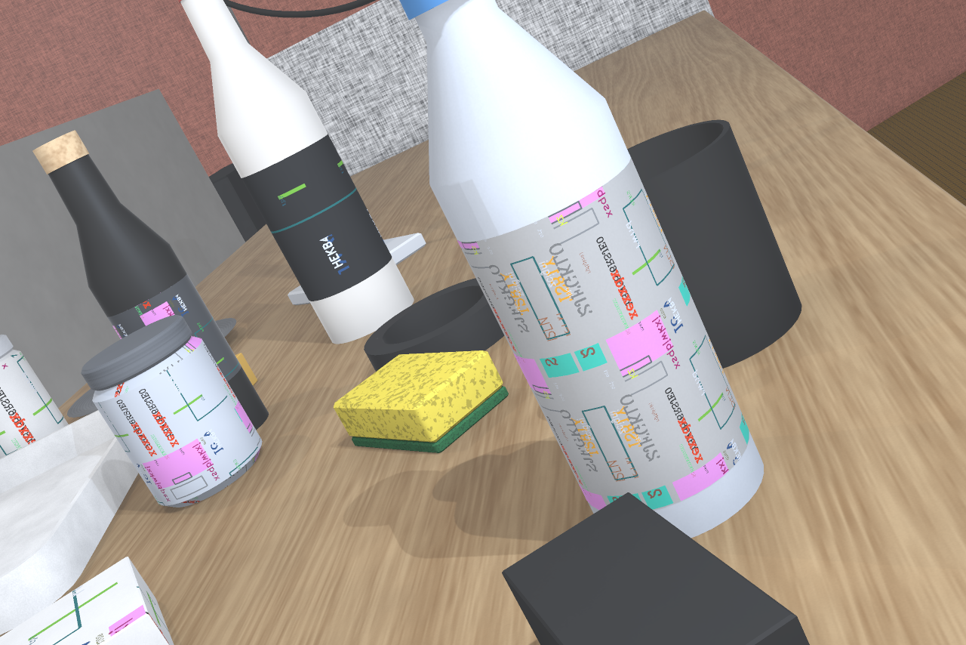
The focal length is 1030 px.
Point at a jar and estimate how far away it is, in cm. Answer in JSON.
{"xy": [173, 412], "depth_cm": 61.1}
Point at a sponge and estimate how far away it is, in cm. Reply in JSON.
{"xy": [422, 401], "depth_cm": 52.3}
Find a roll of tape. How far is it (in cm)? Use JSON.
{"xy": [432, 317], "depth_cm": 72.3}
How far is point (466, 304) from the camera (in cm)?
71.6
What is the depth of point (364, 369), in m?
0.73
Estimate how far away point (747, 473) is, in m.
0.36
